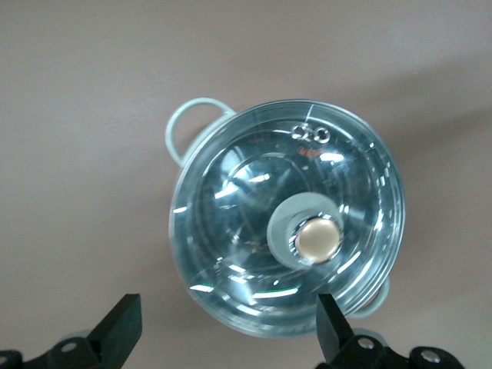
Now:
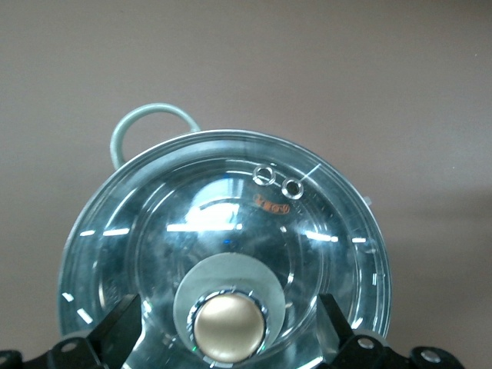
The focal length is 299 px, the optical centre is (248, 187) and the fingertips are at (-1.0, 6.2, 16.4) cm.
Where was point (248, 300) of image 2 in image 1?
[325, 219]
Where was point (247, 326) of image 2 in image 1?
[330, 234]
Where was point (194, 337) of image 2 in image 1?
[298, 254]
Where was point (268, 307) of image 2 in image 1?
[334, 220]
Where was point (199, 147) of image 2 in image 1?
[240, 125]
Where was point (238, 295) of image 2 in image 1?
[317, 218]
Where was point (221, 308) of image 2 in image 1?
[311, 229]
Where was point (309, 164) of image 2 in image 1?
[326, 112]
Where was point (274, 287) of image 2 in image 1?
[332, 207]
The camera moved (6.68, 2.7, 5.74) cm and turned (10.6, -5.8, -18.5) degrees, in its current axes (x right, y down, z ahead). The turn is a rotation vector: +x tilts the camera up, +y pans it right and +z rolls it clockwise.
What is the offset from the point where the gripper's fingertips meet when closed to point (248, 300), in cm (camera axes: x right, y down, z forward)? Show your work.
Same point in image 1: (325, 219)
Lens distortion: small
Corrected for the turn = (325, 219) rotated by (-10.6, 5.8, 18.5) degrees = (337, 308)
Shift in x = 337 - 248 = 89 px
Pixels from centre = 337 - 248 = 89 px
Depth = (focal length * move right - pixels from centre * move ahead) / shift = (299 * 6.68 - 89 * 5.74) / 89 = (1997.32 - 510.86) / 89 = 1486.46 / 89 = 16.7 cm
Right of the camera = (x - centre x) * depth / focal length = (248 - 248) * 16.7 / 299 = 0.0 cm
Down from the camera = (y - centre y) * depth / focal length = (300 - 187) * 16.7 / 299 = 6.3 cm
From the fingertips = (right, down, depth) - fingertips = (0.0, 6.3, 16.7) - (-1.0, 6.2, 16.4) = (1.0, 0.1, 0.3) cm
Between the fingers? yes
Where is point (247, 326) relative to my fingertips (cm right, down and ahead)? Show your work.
Same point in image 1: (330, 234)
Lens distortion: small
Corrected for the turn = (330, 234) rotated by (-10.6, 5.8, 18.5) degrees = (338, 326)
Shift in x = 338 - 247 = 91 px
Pixels from centre = 338 - 248 = 90 px
Depth = (focal length * move right - pixels from centre * move ahead) / shift = (299 * 6.68 - 90 * 5.74) / 91 = (1997.32 - 516.6) / 91 = 1480.72 / 91 = 16.3 cm
Right of the camera = (x - centre x) * depth / focal length = (247 - 248) * 16.3 / 299 = -0.1 cm
Down from the camera = (y - centre y) * depth / focal length = (326 - 187) * 16.3 / 299 = 7.6 cm
From the fingertips = (right, down, depth) - fingertips = (-0.1, 7.6, 16.3) - (-1.0, 6.2, 16.4) = (0.9, 1.4, -0.1) cm
Between the fingers? maybe
